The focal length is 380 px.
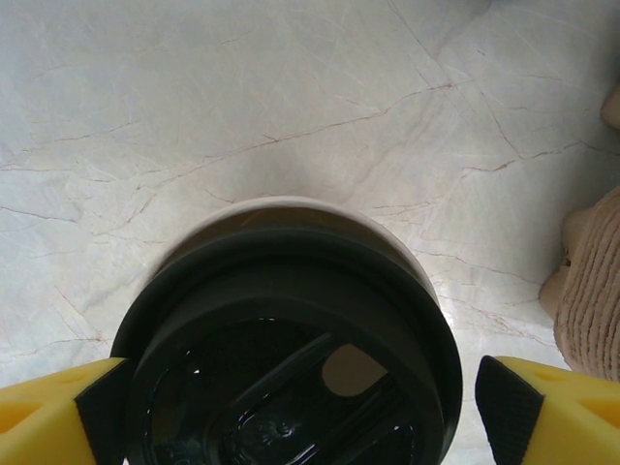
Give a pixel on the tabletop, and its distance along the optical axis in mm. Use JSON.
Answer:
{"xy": [242, 97], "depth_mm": 194}

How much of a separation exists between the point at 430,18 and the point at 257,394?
0.648 ft

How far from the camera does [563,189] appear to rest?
0.214 meters

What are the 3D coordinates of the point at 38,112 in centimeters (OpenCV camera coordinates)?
(-13.4, -6.1, 18.9)

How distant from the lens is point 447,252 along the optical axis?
21.6 cm

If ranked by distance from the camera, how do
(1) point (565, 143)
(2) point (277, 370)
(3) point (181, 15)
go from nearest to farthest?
(2) point (277, 370) → (3) point (181, 15) → (1) point (565, 143)

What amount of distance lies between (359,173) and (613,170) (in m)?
0.147

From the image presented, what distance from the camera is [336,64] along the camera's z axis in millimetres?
194

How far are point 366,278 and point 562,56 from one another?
0.647 ft

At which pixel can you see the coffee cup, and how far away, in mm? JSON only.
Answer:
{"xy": [291, 368], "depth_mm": 81}

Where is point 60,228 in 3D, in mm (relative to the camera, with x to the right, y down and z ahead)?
(-129, -3, 199)

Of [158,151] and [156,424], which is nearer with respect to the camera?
[156,424]

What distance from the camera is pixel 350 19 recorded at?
191 mm

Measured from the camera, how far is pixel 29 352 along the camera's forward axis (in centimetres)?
21.0

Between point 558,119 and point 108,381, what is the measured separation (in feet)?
0.789

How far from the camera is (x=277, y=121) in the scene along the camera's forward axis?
0.198 metres

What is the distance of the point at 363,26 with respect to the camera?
19.2 centimetres

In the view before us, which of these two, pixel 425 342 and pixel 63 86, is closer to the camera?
pixel 425 342

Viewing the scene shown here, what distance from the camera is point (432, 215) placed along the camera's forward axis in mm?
212
